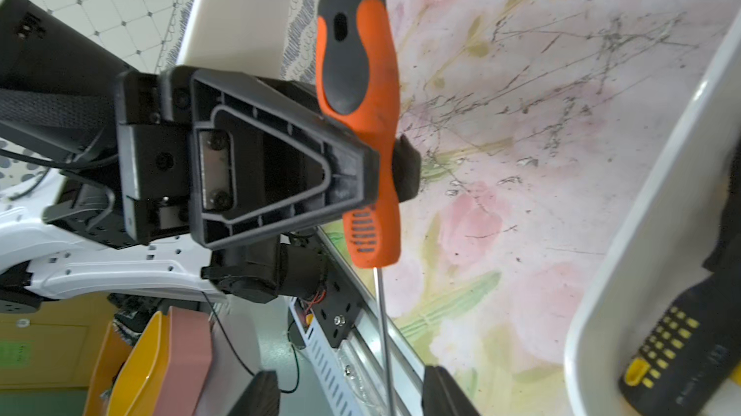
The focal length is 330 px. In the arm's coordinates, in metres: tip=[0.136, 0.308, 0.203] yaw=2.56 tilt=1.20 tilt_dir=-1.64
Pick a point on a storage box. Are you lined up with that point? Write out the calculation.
Storage box: at (657, 215)
Where the gripper would land if it went straight down: (602, 388)
Gap right in the picture ≈ 0.063 m
Gap up in the picture ≈ 0.068 m
Picture right, in the arm's axes = (cos(yaw), sin(yaw)) = (cos(2.56), sin(2.56)) = (-0.836, 0.549)
Picture up, in the arm's axes = (-sin(yaw), cos(yaw)) = (-0.549, -0.836)
Move = gap right × picture right + gap up × picture up = 0.063 × (-0.836, 0.549) + 0.068 × (-0.549, -0.836) = (-0.090, -0.022) m
Target = tip + move = (0.136, 0.308) + (-0.090, -0.022) = (0.046, 0.286) m
Length of the move = √((-0.090)² + (-0.022)²) = 0.093 m
Lined up (within 0.02 m)? 0.093 ≥ 0.02, so no
